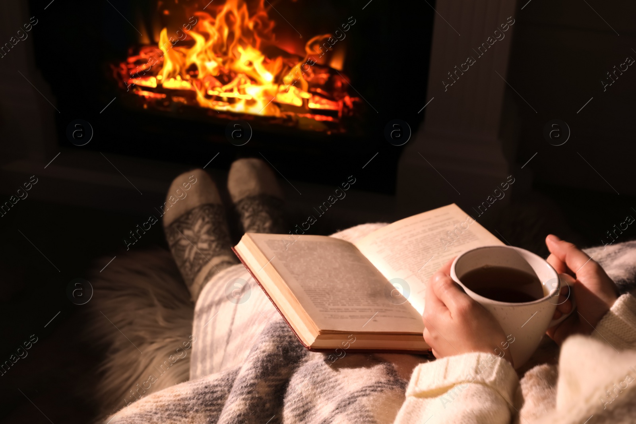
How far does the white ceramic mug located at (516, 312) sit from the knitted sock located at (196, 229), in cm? 67.9 cm.
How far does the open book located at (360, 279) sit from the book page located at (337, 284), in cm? 3.0 cm.
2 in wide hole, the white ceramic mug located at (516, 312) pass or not No.
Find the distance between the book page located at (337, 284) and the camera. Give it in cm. 85.4 cm.
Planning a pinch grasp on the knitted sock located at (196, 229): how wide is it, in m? 0.097 m.
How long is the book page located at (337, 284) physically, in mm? 200 mm.
